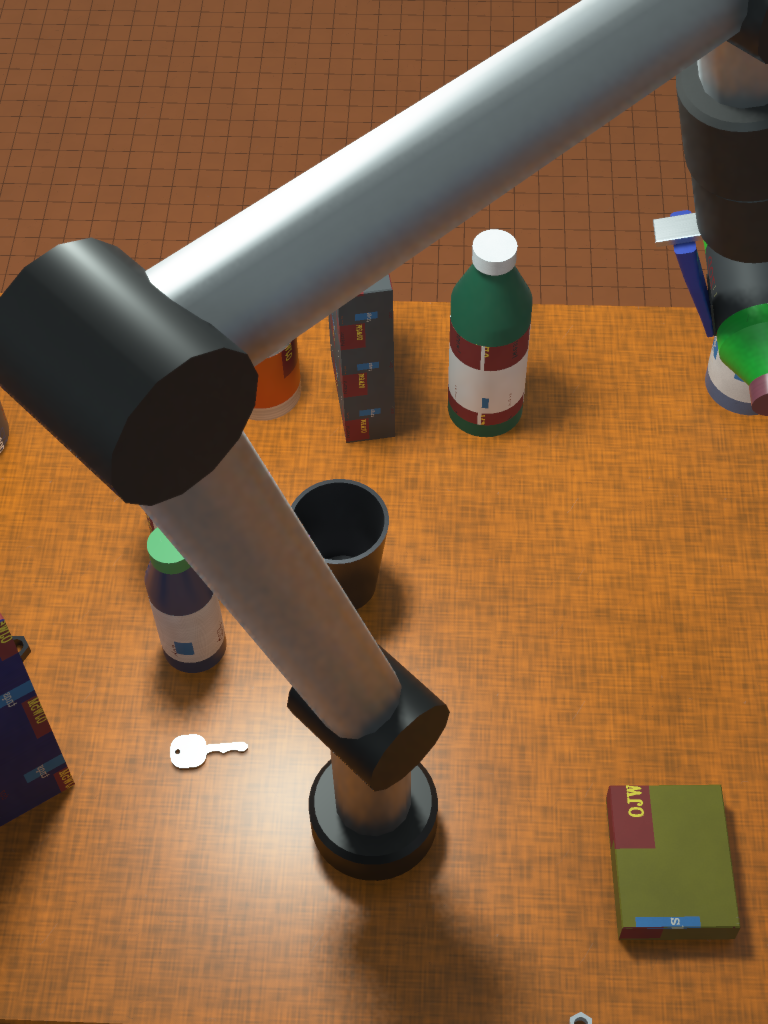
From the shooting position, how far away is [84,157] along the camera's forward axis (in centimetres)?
223.1

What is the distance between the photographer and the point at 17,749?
3.153 feet

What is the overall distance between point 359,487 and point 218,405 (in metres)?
0.554

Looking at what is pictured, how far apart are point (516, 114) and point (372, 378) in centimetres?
53.9

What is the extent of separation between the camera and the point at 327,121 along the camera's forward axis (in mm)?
2264

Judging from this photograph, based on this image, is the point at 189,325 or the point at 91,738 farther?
the point at 91,738

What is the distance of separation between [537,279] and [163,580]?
119.9cm

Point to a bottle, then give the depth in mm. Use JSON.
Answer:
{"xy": [183, 609], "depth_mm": 1009}

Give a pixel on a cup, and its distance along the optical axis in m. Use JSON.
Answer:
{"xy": [346, 532], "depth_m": 1.107}

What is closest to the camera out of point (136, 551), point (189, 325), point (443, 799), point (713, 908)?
point (189, 325)

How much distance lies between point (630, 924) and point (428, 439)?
0.402 meters

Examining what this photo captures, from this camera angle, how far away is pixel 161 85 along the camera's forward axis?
2.313m

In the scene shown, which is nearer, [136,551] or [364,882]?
[364,882]

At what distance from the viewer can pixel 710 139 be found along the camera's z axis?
2.522ft

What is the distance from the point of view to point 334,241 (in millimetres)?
546

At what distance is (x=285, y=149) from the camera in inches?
87.93

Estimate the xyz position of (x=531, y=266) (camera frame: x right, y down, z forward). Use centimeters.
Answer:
(19.7, -32.8, 210.1)

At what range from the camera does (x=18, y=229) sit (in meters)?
2.154

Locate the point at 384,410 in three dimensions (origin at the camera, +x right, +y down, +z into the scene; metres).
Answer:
(0.000, -0.075, 1.160)
